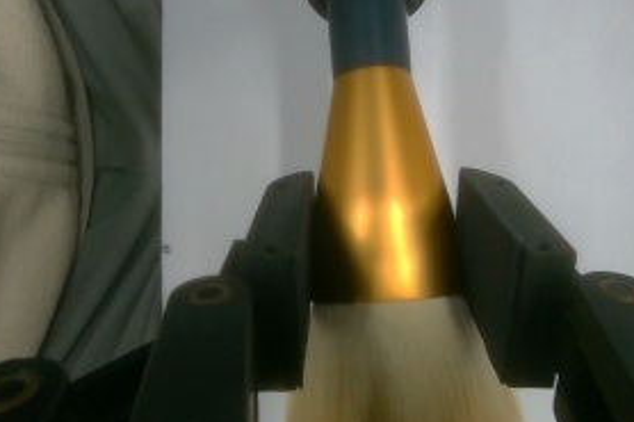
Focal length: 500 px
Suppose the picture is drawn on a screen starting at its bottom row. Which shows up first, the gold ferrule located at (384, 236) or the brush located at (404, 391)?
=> the brush
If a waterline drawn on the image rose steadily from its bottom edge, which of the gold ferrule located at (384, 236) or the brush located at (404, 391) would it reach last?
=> the gold ferrule
